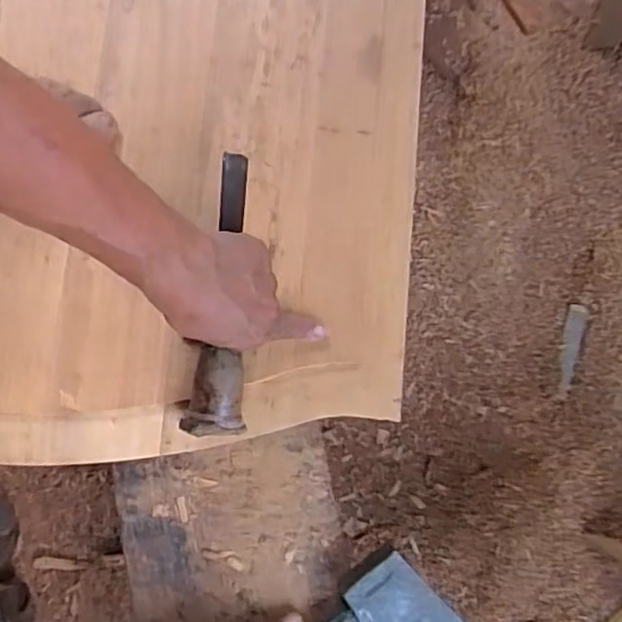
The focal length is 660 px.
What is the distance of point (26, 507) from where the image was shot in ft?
3.815

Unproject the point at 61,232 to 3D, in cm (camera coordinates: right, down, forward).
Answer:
(-14.0, -4.4, 36.9)

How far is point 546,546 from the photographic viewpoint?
2.740 feet

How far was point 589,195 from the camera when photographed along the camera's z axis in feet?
2.630

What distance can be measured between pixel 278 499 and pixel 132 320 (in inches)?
7.96

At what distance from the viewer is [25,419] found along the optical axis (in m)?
0.562

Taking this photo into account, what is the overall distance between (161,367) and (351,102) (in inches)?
12.01

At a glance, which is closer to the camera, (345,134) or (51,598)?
(345,134)

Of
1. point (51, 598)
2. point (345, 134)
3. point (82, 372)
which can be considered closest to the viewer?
point (82, 372)

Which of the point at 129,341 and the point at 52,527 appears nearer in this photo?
the point at 129,341

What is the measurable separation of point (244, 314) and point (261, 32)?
1.019ft

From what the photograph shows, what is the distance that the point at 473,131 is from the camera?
787mm

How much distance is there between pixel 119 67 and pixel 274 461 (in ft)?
1.294

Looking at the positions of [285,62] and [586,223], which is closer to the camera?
[285,62]

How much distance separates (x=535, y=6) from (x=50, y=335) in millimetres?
549

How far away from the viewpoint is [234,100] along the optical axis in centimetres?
62.0

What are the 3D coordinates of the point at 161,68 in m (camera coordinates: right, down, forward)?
(-0.141, -0.228, 0.619)

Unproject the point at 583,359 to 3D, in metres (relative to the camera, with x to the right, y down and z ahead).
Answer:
(0.339, 0.060, 0.816)

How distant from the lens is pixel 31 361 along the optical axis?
0.565m

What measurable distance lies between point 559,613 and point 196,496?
0.543 m

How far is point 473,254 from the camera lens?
78.6cm

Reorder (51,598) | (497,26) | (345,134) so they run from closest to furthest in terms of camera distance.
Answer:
1. (345,134)
2. (497,26)
3. (51,598)

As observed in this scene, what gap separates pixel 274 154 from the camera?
2.016 feet
